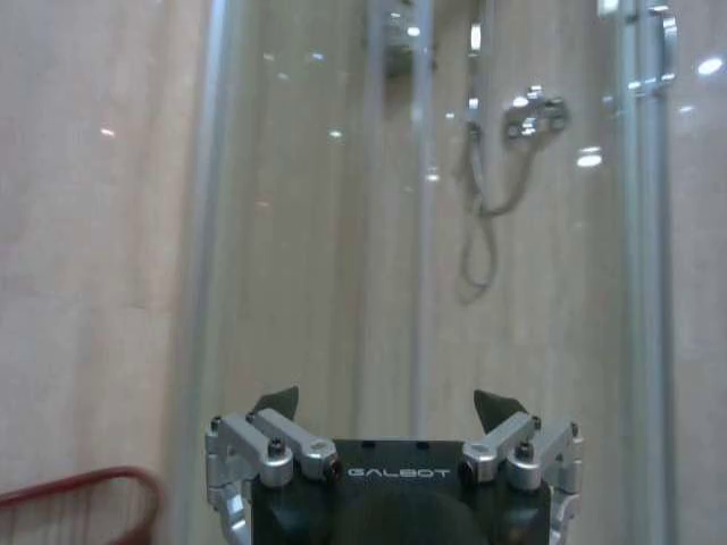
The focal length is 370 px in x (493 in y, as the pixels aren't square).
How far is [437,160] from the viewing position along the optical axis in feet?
4.446

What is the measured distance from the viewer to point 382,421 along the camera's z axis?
132.7 cm

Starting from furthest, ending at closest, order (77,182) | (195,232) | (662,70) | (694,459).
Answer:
(662,70)
(694,459)
(195,232)
(77,182)

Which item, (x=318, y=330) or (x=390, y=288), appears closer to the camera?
(x=318, y=330)

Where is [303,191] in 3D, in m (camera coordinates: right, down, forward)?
(-0.161, -0.166, 0.952)

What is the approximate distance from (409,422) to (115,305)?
3.081ft

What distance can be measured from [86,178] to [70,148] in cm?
3.9

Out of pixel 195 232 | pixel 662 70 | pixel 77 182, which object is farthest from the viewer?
pixel 662 70

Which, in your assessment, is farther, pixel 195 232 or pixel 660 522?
pixel 660 522

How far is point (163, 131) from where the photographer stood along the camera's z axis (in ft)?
2.362

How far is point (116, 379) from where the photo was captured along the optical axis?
634 millimetres

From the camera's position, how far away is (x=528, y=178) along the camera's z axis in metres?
1.220

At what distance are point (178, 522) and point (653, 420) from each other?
118.2cm

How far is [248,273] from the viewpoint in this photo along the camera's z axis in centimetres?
83.4

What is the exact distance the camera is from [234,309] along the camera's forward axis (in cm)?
79.1

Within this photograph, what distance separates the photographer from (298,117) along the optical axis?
0.928m

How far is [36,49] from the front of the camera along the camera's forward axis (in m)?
0.557

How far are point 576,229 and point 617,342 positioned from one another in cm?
27.4

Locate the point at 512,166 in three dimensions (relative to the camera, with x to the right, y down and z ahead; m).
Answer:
(0.493, -0.281, 1.245)

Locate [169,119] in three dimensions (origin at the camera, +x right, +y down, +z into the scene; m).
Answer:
(-0.390, -0.234, 0.732)

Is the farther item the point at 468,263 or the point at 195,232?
the point at 468,263

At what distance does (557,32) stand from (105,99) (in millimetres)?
1304

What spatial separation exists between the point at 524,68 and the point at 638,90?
13.49 inches
